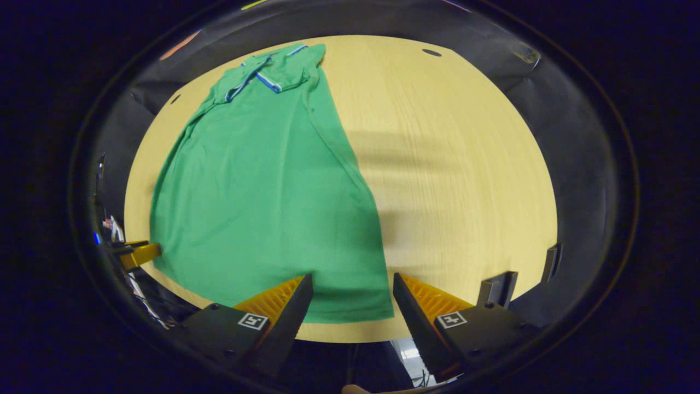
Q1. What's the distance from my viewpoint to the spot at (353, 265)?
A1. 5.7 inches

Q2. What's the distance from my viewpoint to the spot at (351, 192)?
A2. 6.3 inches

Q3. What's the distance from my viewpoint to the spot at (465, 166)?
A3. 6.6 inches

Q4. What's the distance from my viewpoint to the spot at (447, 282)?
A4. 5.5 inches

